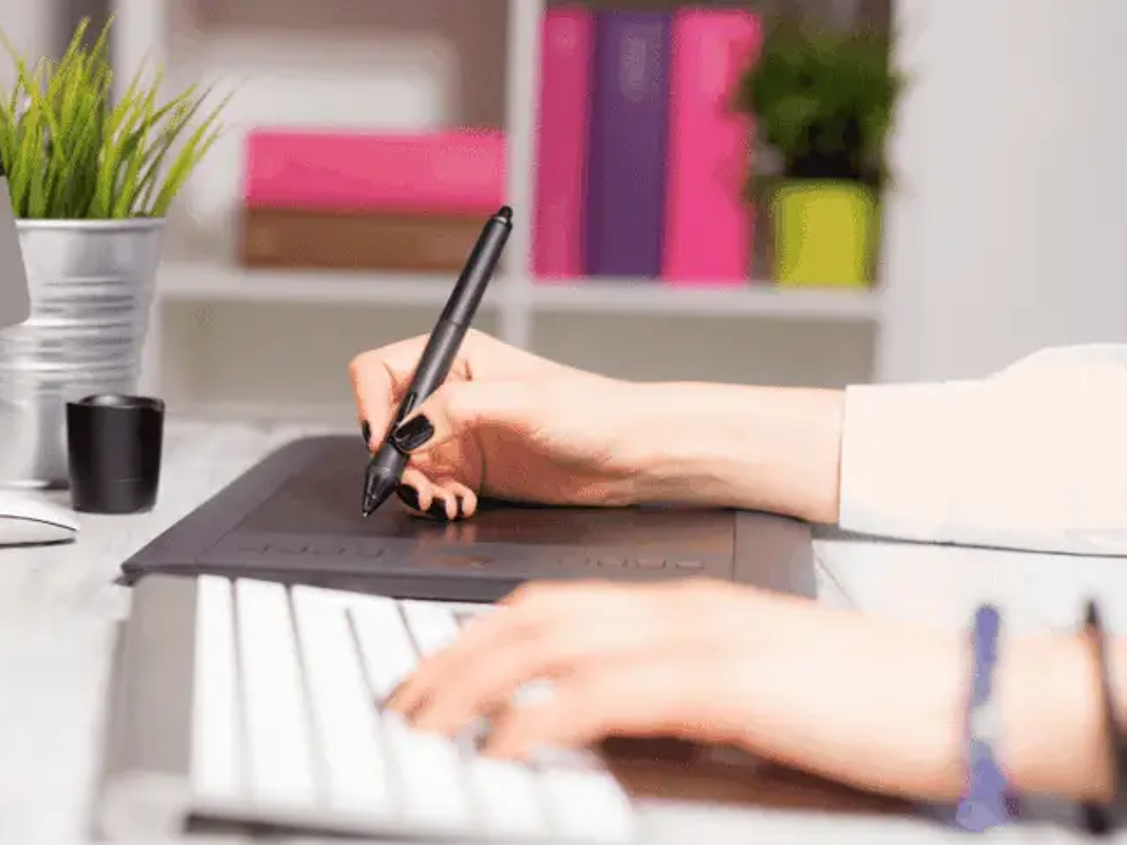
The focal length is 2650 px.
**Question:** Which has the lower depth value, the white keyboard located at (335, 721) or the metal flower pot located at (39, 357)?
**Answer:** The white keyboard

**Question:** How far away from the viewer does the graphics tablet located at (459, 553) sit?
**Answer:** 82.8 cm

